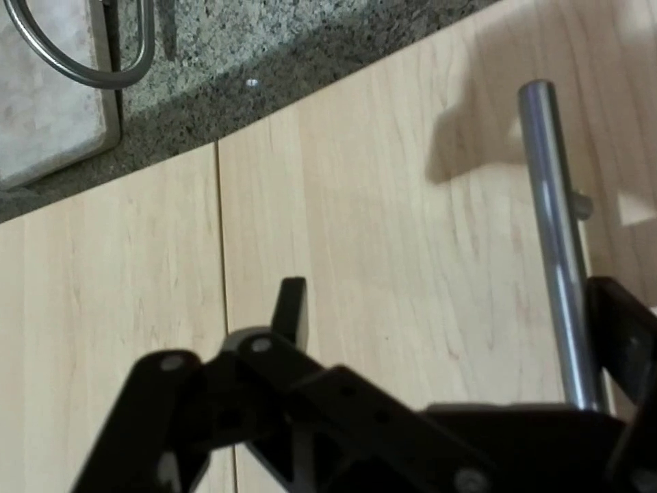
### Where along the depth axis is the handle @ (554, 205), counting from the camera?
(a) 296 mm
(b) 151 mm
(b) 151 mm

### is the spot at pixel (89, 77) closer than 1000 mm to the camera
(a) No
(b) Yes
(b) Yes

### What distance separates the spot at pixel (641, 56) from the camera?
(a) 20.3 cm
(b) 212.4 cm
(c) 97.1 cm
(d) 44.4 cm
(a) 20.3 cm

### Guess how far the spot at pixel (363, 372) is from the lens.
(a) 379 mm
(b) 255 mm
(b) 255 mm

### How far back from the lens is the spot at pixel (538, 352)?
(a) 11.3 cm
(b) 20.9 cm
(b) 20.9 cm

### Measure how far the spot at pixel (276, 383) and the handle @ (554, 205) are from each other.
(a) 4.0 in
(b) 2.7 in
(a) 4.0 in

